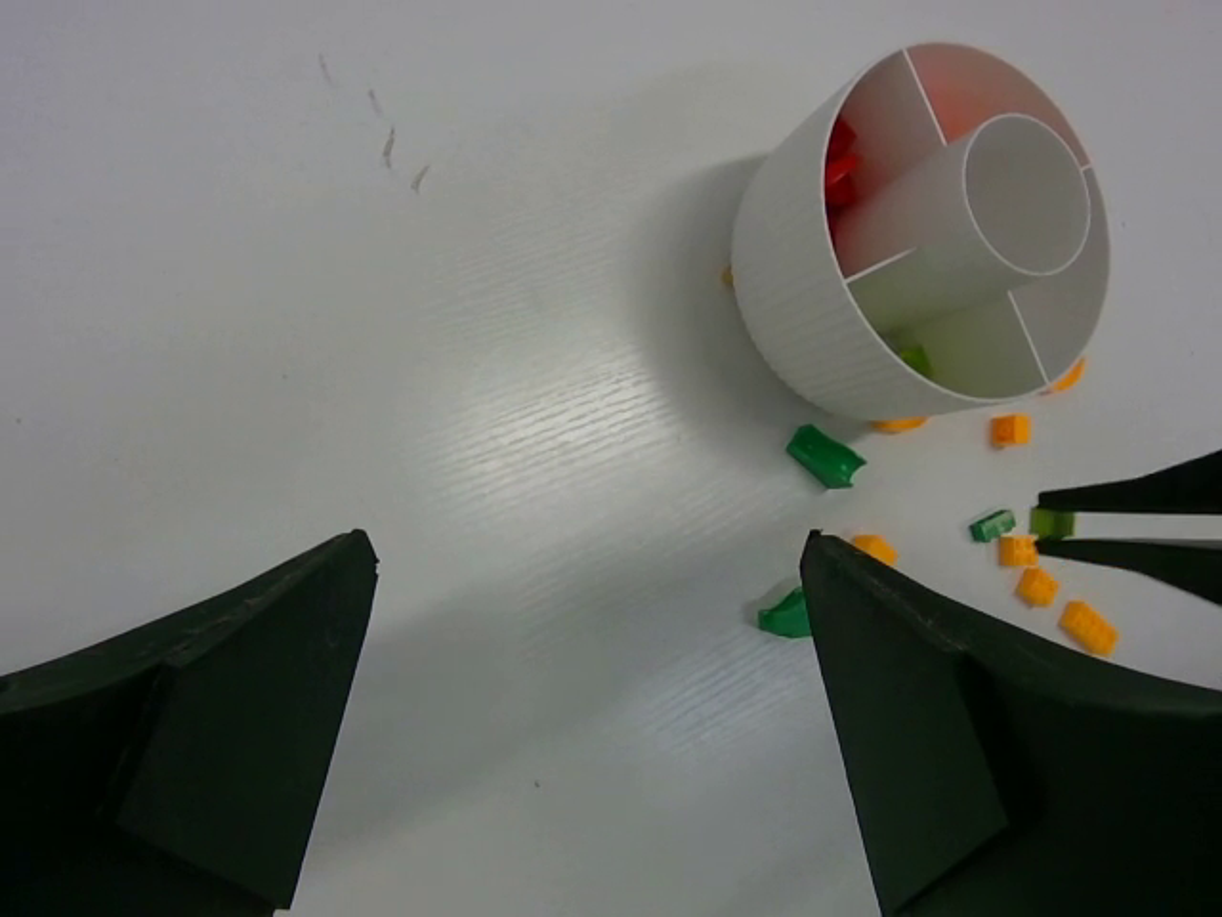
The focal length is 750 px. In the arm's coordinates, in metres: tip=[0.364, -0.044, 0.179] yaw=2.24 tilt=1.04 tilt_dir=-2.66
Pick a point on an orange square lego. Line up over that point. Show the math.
Orange square lego: at (1083, 621)
Spot straight below the gripper: (476, 560)
Error right in the image ~ 0.334 m
Error up in the image ~ -0.035 m
Image right, in the arm's axes = (cos(yaw), sin(yaw)) = (cos(2.24), sin(2.24)) = (-0.620, 0.784)
Image up, in the arm's axes = (-sin(yaw), cos(yaw)) = (-0.784, -0.620)
Move = error right * image right + error up * image up = 0.334 * (-0.620, 0.784) + (-0.035) * (-0.784, -0.620) = (-0.180, 0.284) m
Goal = tip + move = (0.364, -0.044) + (-0.180, 0.284) = (0.184, 0.240) m
Length of the move = sqrt((-0.180)**2 + 0.284**2) = 0.336 m
Lined up before moving (within 0.02 m)? 0.336 >= 0.02, so no
